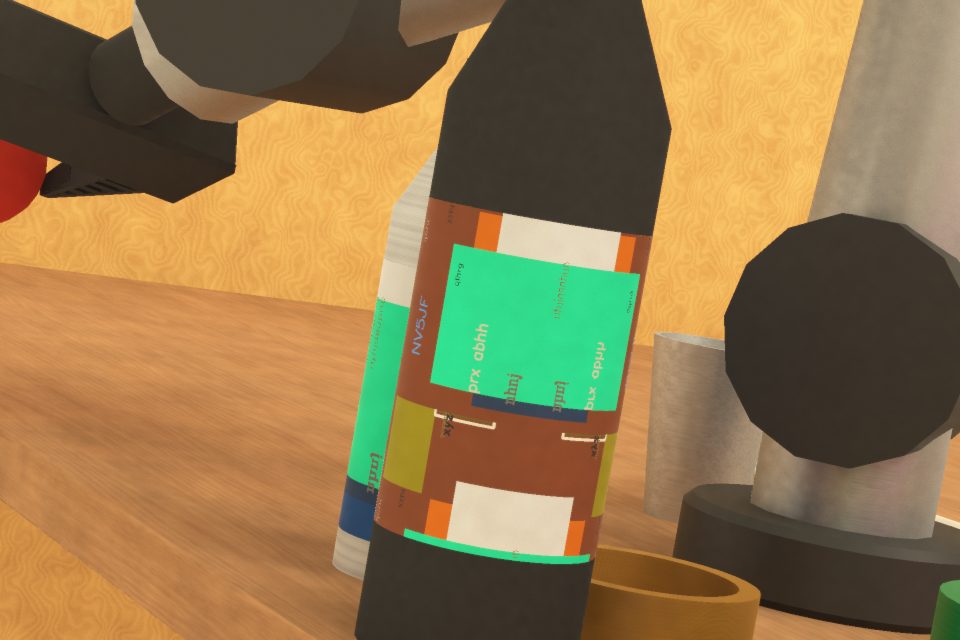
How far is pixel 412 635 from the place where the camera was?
79.5 cm

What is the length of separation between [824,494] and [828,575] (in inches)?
1.67

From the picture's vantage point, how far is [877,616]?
0.999 meters

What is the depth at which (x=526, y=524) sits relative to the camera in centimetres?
78.9

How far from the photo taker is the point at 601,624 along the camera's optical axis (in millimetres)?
862

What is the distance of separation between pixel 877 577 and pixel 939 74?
209 millimetres

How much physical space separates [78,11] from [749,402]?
1.076m

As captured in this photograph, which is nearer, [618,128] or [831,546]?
[618,128]

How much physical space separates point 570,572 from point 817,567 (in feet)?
0.739

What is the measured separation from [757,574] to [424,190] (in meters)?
0.225

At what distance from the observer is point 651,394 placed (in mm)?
1214

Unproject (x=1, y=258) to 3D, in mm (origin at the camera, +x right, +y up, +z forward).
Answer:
(-385, 49, 1965)

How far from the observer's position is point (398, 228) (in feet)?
3.023

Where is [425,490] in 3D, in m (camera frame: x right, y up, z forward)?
(-0.018, -0.055, 0.794)

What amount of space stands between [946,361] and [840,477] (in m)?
0.071

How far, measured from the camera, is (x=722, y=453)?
1193mm

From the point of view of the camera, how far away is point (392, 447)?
81.0cm

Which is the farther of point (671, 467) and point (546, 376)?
point (671, 467)

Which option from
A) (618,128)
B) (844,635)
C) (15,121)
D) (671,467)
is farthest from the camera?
(671,467)

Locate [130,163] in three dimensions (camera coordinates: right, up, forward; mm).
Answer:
(-166, 74, 1162)

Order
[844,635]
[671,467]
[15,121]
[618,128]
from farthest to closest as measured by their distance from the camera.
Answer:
[671,467] > [15,121] > [844,635] > [618,128]

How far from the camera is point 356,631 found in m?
0.821
